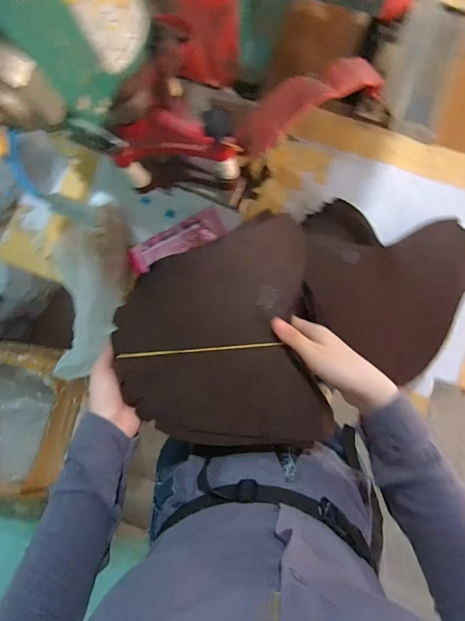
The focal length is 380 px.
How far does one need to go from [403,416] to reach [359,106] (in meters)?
0.498

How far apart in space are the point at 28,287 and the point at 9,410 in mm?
435

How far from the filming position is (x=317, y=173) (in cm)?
62.0

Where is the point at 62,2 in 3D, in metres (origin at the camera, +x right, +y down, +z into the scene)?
(-0.112, -0.202, 0.247)

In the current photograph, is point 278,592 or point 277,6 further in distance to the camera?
point 277,6

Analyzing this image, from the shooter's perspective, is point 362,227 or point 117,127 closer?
point 117,127

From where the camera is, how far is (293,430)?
16.56 inches

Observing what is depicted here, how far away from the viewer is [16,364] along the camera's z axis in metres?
1.049

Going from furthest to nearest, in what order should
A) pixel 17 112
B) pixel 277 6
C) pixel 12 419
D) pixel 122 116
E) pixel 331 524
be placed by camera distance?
pixel 12 419 → pixel 277 6 → pixel 122 116 → pixel 331 524 → pixel 17 112

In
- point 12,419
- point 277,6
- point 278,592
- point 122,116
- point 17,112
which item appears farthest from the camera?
point 12,419

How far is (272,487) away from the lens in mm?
396

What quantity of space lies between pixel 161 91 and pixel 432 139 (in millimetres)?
443

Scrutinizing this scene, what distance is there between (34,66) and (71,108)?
5.3cm

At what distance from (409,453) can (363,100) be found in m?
0.533

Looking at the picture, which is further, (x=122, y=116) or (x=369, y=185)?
(x=369, y=185)

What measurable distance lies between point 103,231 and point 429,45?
598 millimetres

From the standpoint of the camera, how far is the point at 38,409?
1.018m

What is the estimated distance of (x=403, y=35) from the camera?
0.599m

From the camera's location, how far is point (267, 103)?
0.488 metres

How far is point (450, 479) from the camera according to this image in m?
0.356

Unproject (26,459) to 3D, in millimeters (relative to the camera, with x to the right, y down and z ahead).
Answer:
(-538, 387, 984)

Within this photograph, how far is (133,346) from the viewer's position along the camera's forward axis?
0.420m

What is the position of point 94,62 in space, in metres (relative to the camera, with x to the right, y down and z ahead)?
(-0.109, -0.195, 0.297)
